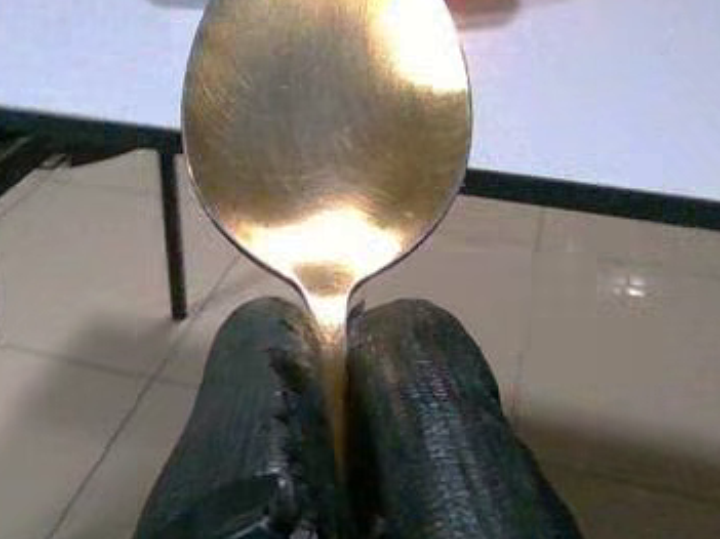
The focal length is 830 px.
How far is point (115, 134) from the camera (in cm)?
43.2
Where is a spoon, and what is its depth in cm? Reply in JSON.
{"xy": [325, 101], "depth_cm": 11.4}
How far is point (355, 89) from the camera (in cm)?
11.4
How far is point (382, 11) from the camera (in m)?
0.12
